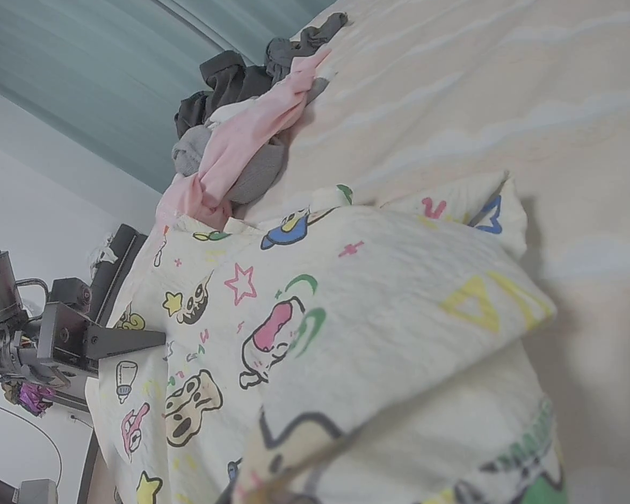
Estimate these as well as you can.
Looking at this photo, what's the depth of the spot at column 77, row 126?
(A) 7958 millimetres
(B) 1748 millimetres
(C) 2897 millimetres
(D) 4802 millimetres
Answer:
B
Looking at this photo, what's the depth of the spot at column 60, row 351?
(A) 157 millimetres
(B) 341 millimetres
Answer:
A
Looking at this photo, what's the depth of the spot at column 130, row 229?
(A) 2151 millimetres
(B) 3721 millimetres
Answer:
A
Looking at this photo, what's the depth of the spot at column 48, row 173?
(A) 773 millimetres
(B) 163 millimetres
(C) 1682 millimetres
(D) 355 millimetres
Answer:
C
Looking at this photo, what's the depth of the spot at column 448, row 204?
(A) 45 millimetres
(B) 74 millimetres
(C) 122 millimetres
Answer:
C
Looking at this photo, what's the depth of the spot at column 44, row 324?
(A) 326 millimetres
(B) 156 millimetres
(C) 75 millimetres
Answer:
B
